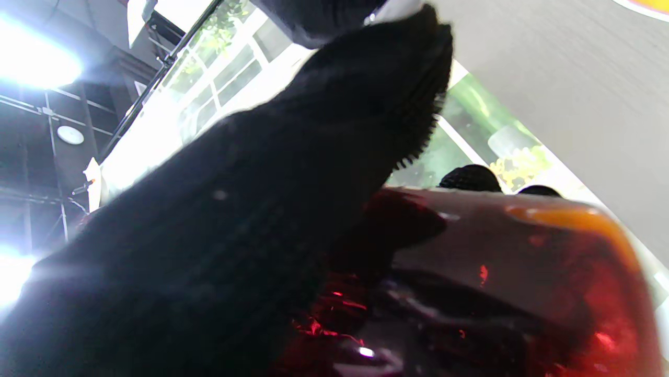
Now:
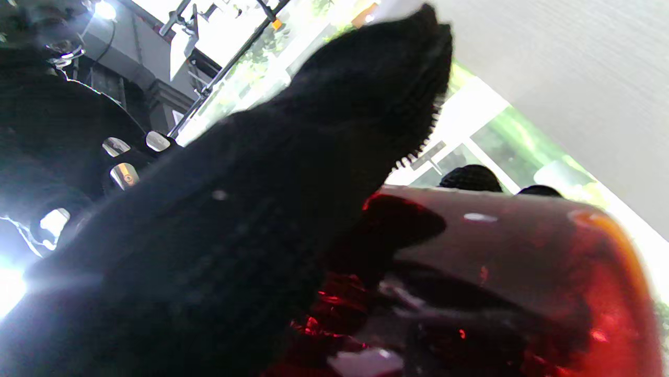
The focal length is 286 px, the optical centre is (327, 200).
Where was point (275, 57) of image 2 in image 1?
[241, 22]
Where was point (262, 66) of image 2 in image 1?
[228, 32]
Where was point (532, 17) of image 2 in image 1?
out of view
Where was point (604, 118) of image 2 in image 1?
[544, 84]
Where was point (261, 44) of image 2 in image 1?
[226, 7]
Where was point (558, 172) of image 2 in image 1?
[509, 136]
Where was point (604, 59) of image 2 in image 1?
[541, 28]
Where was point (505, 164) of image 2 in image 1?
[463, 130]
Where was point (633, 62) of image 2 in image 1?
[563, 31]
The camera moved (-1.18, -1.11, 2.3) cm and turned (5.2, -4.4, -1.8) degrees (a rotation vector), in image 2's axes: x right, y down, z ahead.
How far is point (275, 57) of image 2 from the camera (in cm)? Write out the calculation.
Match in image 1: (241, 22)
Lens distortion: small
Corrected for the turn = (241, 22) rotated by (-5.2, 4.4, 1.8) degrees = (273, 57)
Disparity in x = 273 - 275 = -2 px, too small to triangulate
Depth ≈ 90.7 cm
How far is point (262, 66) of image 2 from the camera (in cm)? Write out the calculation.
Match in image 1: (228, 32)
Lens distortion: small
Corrected for the turn = (228, 32) rotated by (-5.2, 4.4, 1.8) degrees = (261, 66)
Disparity in x = 261 - 262 = -1 px, too small to triangulate
Depth ≈ 93.6 cm
